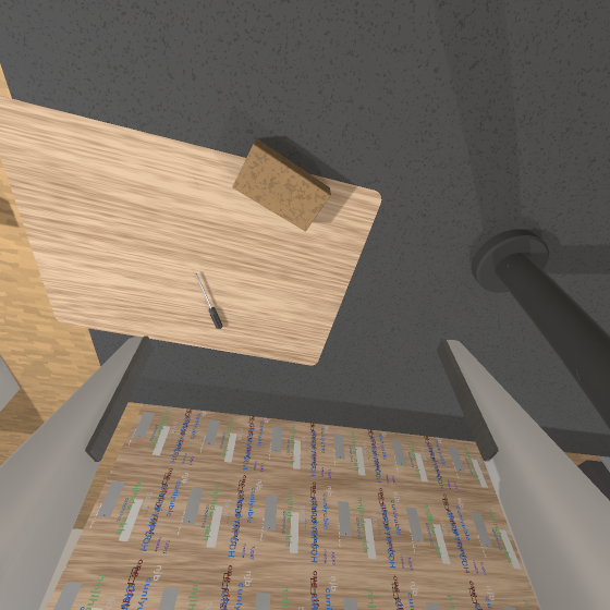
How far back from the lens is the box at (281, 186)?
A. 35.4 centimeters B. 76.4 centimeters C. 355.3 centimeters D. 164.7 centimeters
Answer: A
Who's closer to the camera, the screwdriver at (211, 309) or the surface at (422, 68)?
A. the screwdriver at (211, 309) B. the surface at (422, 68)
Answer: B
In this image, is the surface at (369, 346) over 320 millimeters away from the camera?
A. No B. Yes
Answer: B
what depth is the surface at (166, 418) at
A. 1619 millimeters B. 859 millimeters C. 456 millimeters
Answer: B
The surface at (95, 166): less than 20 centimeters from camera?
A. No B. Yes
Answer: A
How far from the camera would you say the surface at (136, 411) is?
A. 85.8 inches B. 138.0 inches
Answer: A
